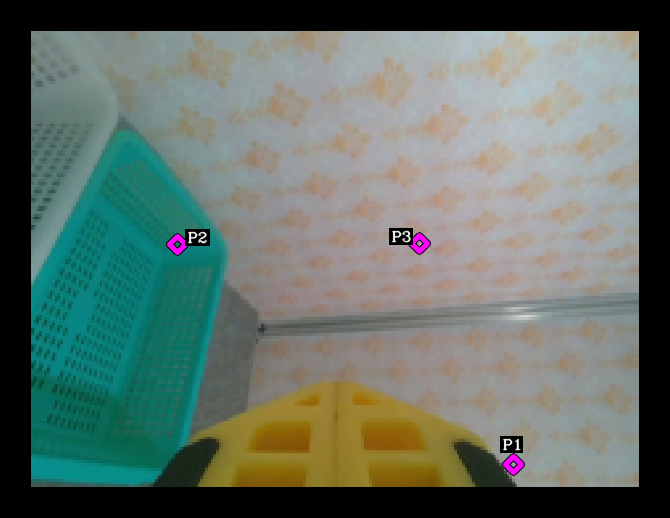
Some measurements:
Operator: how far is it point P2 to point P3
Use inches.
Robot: 16.4
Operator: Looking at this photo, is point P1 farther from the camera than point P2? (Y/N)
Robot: Y
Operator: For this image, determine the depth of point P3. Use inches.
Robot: 26.9
